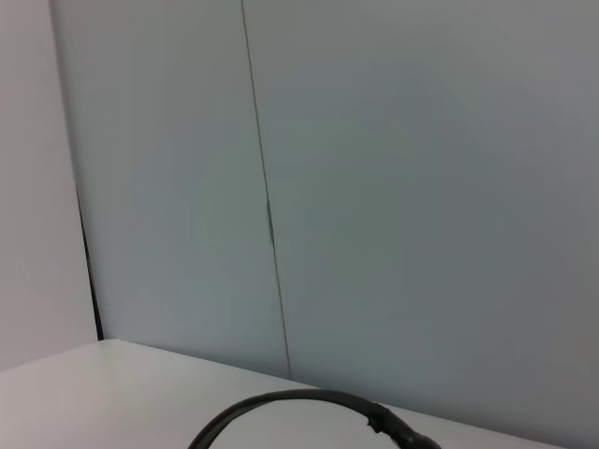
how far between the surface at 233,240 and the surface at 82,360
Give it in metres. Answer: roughly 0.312 m
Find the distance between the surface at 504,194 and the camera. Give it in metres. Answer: That's 0.473 m.
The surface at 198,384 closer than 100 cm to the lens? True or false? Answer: True.
